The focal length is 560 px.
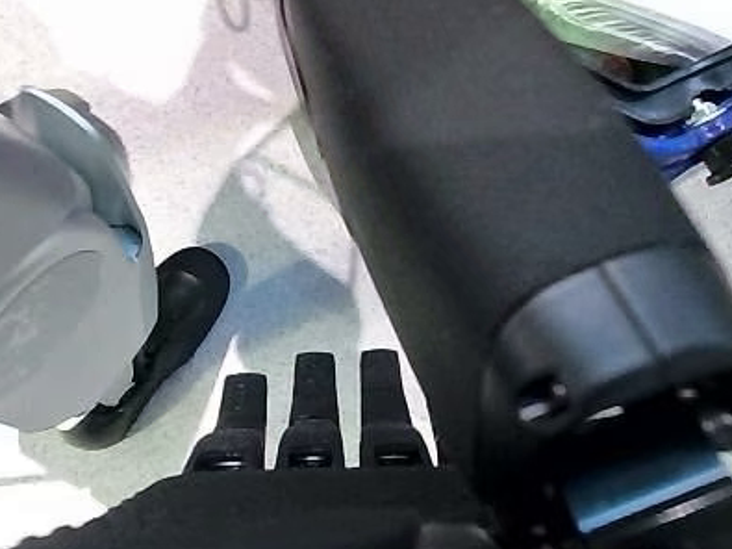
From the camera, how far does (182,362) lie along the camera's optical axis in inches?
18.68

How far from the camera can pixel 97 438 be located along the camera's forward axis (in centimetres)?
44.5

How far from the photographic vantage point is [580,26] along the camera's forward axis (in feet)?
1.189

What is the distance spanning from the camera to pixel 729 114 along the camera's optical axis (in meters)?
0.208

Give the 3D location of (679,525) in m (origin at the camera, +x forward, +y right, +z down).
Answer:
(0.052, 0.030, 0.024)

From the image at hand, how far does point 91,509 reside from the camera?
18.00 inches

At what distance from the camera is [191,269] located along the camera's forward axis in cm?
47.5

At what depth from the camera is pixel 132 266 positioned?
0.222 m

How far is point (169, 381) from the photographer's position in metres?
0.485

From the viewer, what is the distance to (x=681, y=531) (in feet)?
0.172
